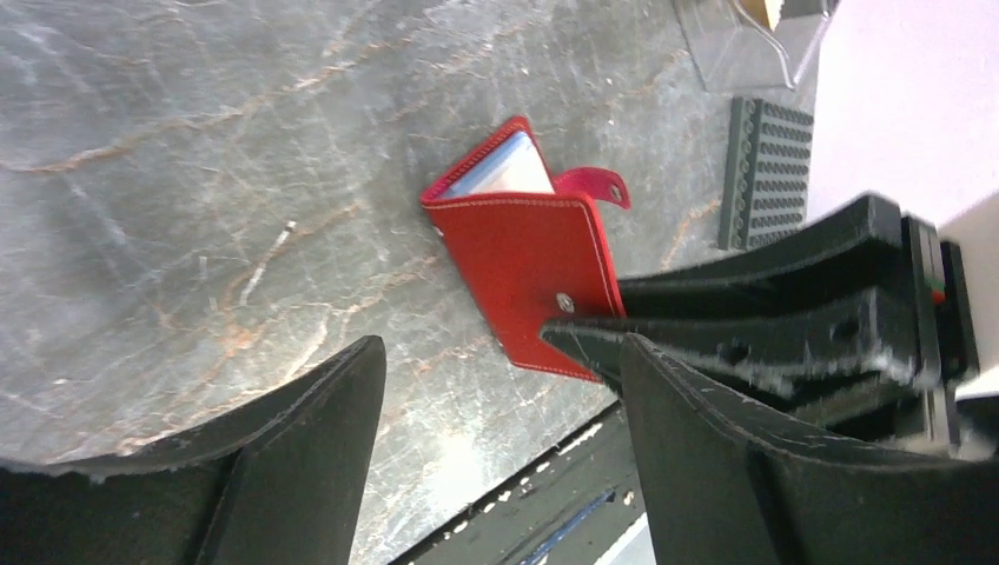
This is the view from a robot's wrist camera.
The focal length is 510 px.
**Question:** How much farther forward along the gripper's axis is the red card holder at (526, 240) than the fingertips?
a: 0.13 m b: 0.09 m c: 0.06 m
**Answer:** c

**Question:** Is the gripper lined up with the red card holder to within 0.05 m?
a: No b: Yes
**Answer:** b

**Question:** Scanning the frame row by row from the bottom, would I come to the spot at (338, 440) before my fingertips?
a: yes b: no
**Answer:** a

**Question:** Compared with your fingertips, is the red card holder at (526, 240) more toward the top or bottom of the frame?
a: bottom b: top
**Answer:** b

